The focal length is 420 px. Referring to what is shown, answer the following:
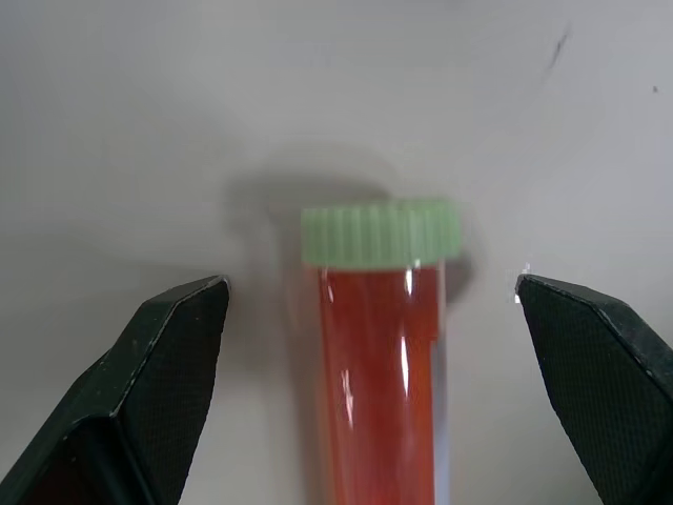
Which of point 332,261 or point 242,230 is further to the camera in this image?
point 242,230

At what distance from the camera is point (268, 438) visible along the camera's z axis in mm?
110

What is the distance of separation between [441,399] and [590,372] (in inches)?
1.48

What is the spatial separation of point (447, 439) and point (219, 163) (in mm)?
92

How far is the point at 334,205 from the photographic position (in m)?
0.11

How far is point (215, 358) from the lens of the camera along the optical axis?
0.09 metres

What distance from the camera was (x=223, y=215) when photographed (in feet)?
0.33

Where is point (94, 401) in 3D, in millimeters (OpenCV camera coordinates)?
(-34, 21, 57)

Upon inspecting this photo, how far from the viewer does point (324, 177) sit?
0.344ft

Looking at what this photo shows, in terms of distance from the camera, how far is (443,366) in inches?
4.08

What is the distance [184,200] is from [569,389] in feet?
0.31

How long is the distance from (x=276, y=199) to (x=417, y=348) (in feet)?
0.16

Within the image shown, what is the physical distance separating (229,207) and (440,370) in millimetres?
65

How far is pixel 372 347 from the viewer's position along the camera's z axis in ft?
0.29

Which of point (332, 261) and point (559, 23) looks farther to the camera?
point (559, 23)

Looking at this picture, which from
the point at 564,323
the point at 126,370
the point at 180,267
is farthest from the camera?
the point at 180,267

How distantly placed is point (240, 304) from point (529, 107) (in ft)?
0.31

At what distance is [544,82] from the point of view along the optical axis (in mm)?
113

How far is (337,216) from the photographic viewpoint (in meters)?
0.08

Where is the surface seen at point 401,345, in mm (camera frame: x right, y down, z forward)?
(14, 20, 89)

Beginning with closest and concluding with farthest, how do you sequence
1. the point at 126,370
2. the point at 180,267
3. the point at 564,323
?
the point at 126,370 < the point at 564,323 < the point at 180,267

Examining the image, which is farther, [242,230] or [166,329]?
[242,230]

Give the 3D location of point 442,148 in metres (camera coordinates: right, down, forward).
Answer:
(0.028, -0.028, 0.110)
